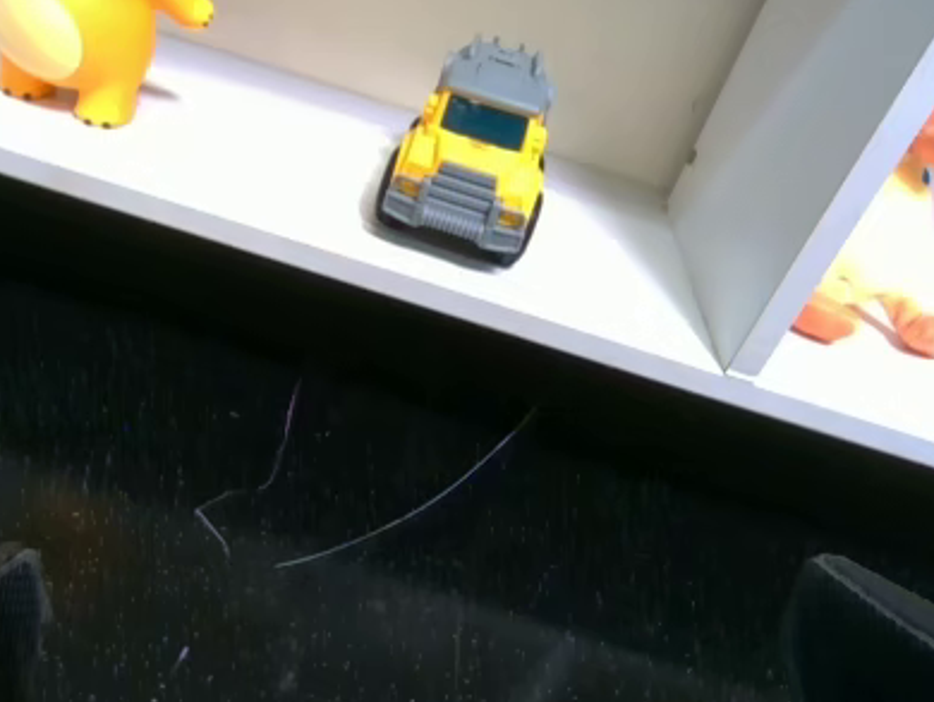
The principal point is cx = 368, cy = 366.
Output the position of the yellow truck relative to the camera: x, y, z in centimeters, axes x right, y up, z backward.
3.8, 8.1, -29.3
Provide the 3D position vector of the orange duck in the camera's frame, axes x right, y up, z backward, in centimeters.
22.5, 5.5, -33.6
